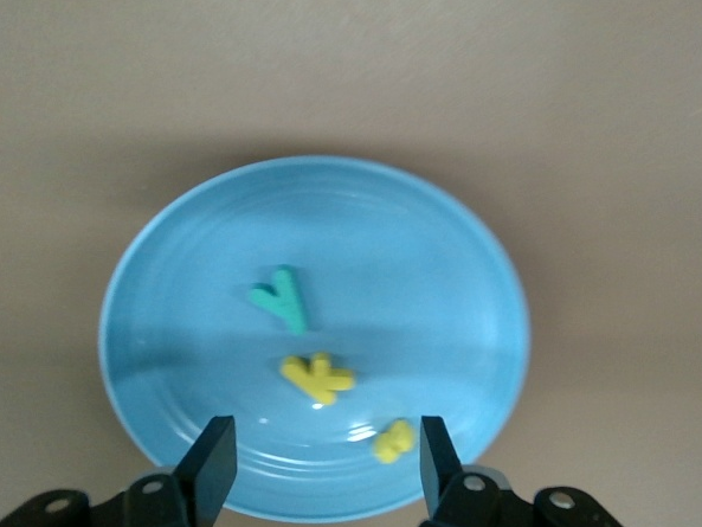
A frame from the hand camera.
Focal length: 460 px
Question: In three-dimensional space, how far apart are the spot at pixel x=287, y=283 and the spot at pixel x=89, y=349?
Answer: approximately 11.0 centimetres

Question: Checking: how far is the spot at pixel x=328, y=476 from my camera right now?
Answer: approximately 25.7 centimetres

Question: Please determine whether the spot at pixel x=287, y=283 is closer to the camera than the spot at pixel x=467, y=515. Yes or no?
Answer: no

